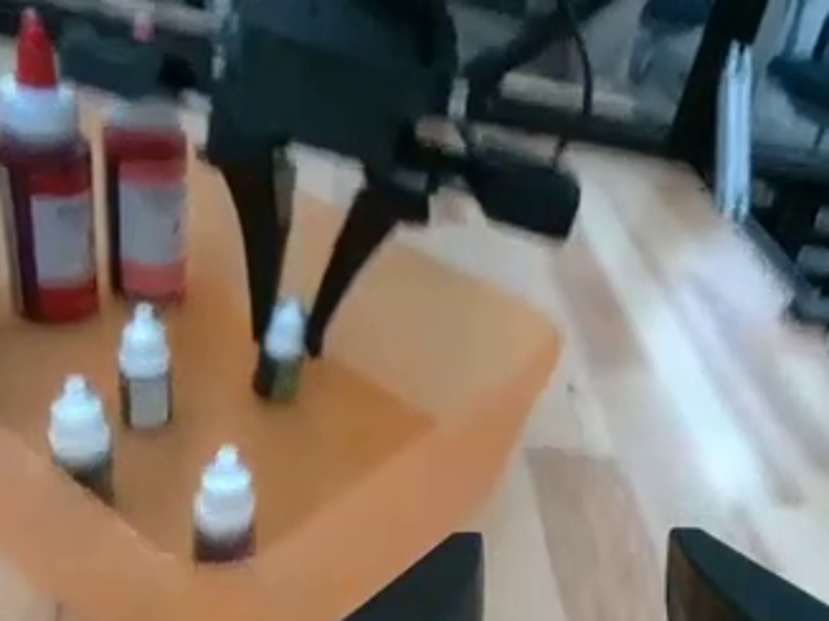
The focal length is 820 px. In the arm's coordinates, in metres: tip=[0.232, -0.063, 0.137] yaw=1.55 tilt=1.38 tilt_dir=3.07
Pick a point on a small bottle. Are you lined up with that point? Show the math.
Small bottle: at (143, 345)
Spot straight below the gripper: below the image
Error right in the image ≈ -0.128 m
Error up in the image ≈ 0.195 m
Image right, in the arm's axes = (cos(yaw), sin(yaw)) = (cos(1.55), sin(1.55)) = (0.021, 1.000)
Image up, in the arm's axes = (-sin(yaw), cos(yaw)) = (-1.000, 0.021)
Move = error right · image right + error up · image up = -0.128 · (0.021, 1.000) + 0.195 · (-1.000, 0.021) = (-0.198, -0.124) m
New position = tip + move = (0.232, -0.063) + (-0.198, -0.124) = (0.034, -0.187) m
Length of the move = √((-0.198)² + (-0.124)²) = 0.234 m
Lined up (within 0.02 m)? 0.234 ≥ 0.02, so no
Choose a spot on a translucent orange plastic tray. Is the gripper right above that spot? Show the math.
Translucent orange plastic tray: at (460, 368)
Spot straight below the gripper: below the image
Error right in the image ≈ -0.007 m
Error up in the image ≈ 0.243 m
Image right, in the arm's axes = (cos(yaw), sin(yaw)) = (cos(1.55), sin(1.55)) = (0.021, 1.000)
Image up, in the arm's axes = (-sin(yaw), cos(yaw)) = (-1.000, 0.021)
Move = error right · image right + error up · image up = -0.007 · (0.021, 1.000) + 0.243 · (-1.000, 0.021) = (-0.243, -0.002) m
New position = tip + move = (0.232, -0.063) + (-0.243, -0.002) = (-0.011, -0.065) m
Length of the move = √((-0.243)² + (-0.002)²) = 0.243 m
Lined up (within 0.02 m)? 0.243 ≥ 0.02, so no
